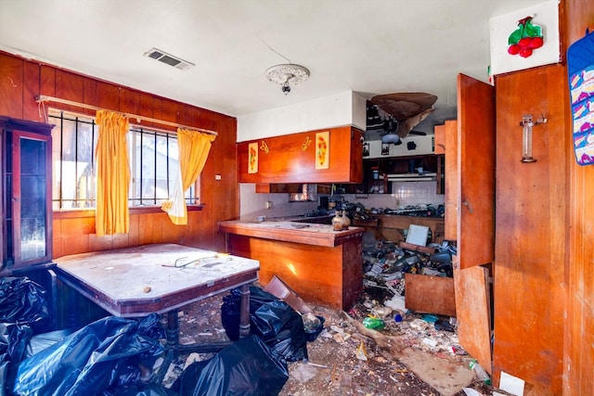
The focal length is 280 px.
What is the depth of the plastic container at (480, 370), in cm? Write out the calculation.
Opposite edges: (470, 360), (489, 385)
True span ≈ 23.1 cm
Apparent span = √((489 − 470)² + (385 − 360)²) = 31 px
Distance from the camera = focal length × true span ÷ apparent span = 280 × 23.1 ÷ 31 = 208.6 cm
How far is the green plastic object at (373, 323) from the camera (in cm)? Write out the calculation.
Opposite edges: (362, 321), (385, 326)
True span ≈ 23.0 cm
Apparent span = √((385 − 362)² + (326 − 321)²) = 24 px
Distance from the camera = focal length × true span ÷ apparent span = 280 × 23.0 ÷ 24 = 268.3 cm
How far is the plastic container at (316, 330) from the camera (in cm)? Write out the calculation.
Opposite edges: (324, 318), (306, 339)
True span ≈ 25.3 cm
Apparent span = √((324 − 306)² + (339 − 318)²) = 28 px
Distance from the camera = focal length × true span ÷ apparent span = 280 × 25.3 ÷ 28 = 253.0 cm
